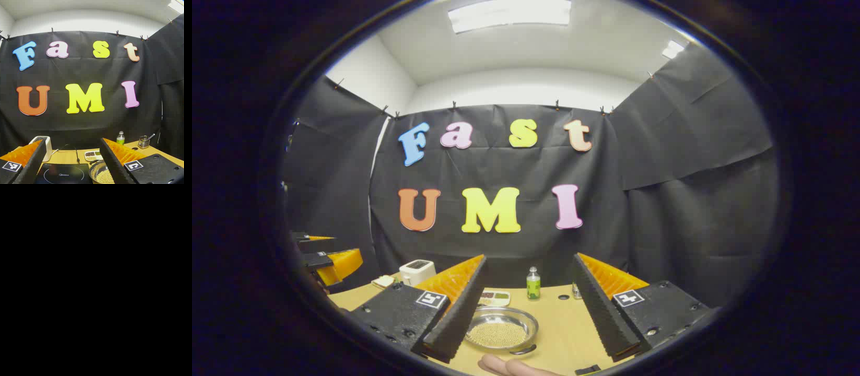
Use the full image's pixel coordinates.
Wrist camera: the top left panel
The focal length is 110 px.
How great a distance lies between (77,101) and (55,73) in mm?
350

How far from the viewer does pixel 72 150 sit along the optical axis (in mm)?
726

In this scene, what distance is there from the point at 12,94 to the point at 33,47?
0.579 metres

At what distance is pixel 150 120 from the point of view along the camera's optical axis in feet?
3.012

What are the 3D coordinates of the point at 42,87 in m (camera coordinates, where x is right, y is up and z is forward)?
(-0.425, 0.043, 0.856)

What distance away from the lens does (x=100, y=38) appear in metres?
1.047

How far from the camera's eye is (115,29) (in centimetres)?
130.8

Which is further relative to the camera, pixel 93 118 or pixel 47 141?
pixel 93 118

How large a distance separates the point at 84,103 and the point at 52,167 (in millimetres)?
634

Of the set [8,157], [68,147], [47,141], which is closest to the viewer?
[8,157]

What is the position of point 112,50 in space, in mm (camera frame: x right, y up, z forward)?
(236, 498, 1049)

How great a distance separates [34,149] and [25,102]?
2.846 ft

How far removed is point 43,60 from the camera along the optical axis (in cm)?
88.9

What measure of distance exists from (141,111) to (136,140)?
0.325 metres

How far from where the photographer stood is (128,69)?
103.6cm

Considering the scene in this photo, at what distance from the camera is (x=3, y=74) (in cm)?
75.2

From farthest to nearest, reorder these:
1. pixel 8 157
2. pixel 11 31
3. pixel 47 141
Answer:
1. pixel 11 31
2. pixel 47 141
3. pixel 8 157

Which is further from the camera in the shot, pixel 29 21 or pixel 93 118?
pixel 29 21

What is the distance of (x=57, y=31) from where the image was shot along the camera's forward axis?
1023mm

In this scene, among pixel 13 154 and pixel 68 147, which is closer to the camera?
pixel 13 154

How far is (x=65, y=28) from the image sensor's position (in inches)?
41.31

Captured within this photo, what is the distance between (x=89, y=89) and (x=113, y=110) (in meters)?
0.308

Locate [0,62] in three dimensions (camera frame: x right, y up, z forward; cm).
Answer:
(-91.5, 36.5, 75.0)
